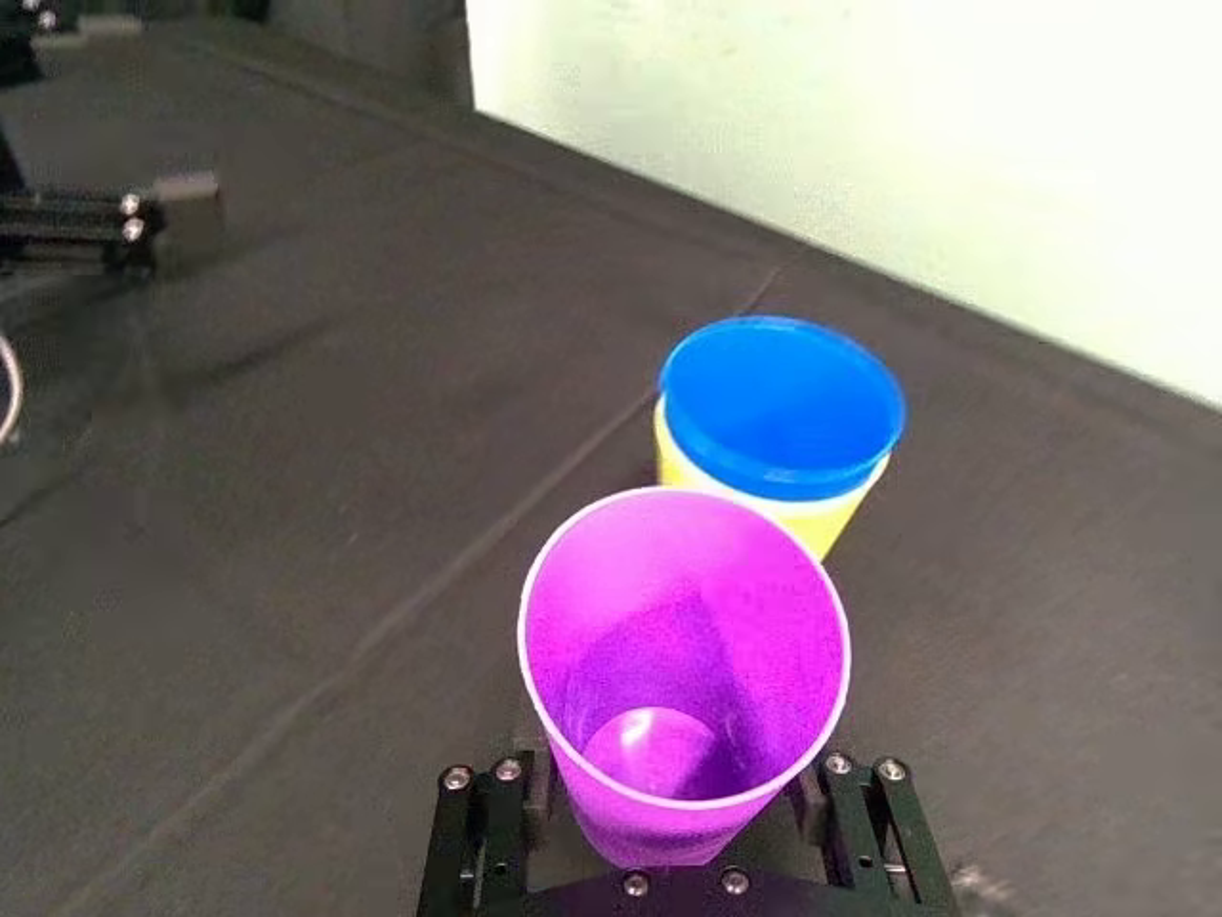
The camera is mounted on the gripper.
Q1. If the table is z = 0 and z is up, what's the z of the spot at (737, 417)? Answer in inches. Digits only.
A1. 2.4

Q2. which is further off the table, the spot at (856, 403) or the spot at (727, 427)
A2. spot at (856, 403)

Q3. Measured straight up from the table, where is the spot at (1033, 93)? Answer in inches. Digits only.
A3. 1.1

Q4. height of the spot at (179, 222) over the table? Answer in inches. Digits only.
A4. 3.7

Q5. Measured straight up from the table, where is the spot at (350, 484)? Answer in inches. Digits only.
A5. 0.0

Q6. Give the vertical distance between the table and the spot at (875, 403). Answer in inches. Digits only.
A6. 3.4

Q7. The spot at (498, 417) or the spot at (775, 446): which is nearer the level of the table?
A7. spot at (498, 417)

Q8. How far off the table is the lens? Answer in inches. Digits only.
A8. 8.8

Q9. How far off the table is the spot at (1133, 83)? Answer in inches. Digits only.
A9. 1.9

